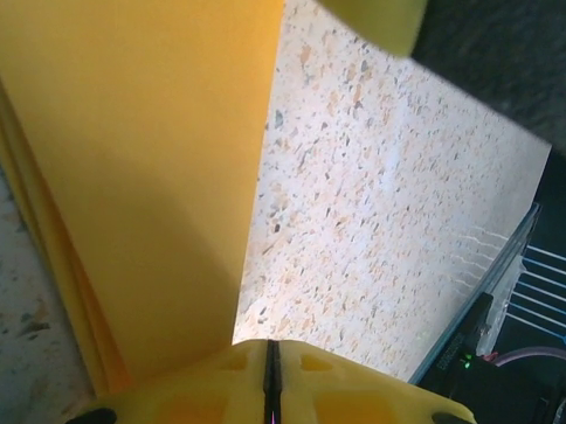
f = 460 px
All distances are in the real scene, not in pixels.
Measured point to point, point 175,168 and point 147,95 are 1.3cm apart.
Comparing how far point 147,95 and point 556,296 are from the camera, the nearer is point 147,95.
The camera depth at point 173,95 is 6.5cm.
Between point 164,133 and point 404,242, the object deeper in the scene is point 404,242.
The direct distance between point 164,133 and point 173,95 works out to 0.6cm.
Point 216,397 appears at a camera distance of 6.9cm.
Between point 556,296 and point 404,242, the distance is 52.5cm.
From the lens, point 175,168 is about 7.0cm away.
